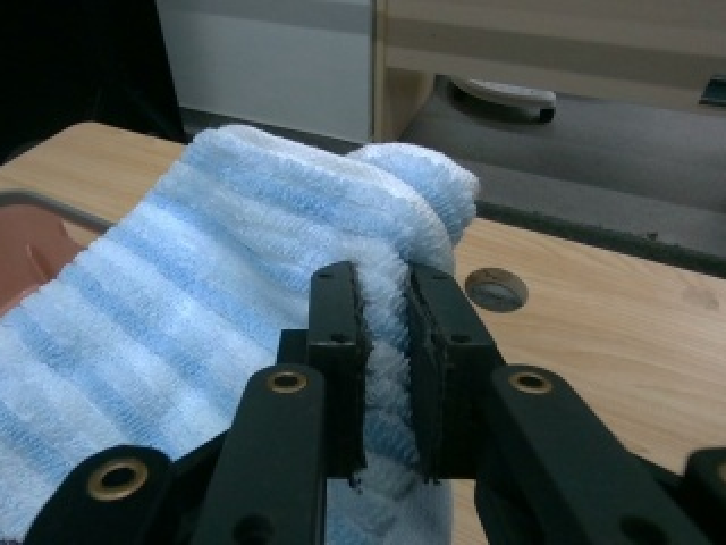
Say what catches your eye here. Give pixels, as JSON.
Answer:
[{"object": "cloth", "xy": [230, 282]}]

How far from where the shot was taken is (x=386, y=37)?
52.66 inches

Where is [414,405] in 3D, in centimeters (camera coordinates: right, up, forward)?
(0.9, -2.4, 9.0)

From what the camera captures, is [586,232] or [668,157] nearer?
[586,232]

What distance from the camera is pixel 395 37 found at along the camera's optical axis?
1.330 metres

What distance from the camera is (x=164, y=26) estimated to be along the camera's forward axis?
1498 millimetres

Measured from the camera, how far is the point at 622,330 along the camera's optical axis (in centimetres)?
36.9

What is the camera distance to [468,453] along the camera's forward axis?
0.078 meters

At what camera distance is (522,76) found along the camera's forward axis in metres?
1.281

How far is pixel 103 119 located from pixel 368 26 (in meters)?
0.840

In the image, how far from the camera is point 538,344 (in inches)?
14.20

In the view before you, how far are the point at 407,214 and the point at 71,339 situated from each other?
0.079 m

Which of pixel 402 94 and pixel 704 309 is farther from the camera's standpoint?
pixel 402 94

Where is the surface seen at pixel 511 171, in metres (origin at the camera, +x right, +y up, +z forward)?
(0.462, 0.316, 1.568)

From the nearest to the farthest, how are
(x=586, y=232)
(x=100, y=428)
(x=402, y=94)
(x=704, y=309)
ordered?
(x=100, y=428), (x=704, y=309), (x=586, y=232), (x=402, y=94)

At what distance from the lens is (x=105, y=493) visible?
0.051 meters

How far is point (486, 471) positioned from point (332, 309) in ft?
0.116

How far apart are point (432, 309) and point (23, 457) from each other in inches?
3.09
